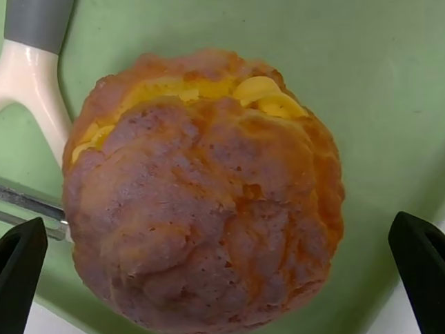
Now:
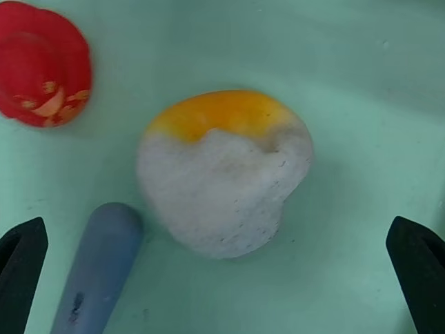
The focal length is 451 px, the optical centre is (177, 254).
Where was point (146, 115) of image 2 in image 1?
out of view
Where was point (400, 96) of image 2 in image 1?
out of view
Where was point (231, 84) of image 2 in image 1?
out of view
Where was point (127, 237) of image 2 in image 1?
out of view
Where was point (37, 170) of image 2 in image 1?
out of view
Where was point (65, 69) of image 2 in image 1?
out of view
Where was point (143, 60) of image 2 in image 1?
out of view
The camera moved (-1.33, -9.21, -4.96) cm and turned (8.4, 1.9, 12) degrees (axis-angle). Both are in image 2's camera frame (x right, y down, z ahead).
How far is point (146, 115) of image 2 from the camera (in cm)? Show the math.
Match in image 1: out of view, so can't triangulate
Depth: about 19.9 cm
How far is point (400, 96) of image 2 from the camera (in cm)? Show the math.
Match in image 1: out of view, so can't triangulate
Depth: about 18.3 cm
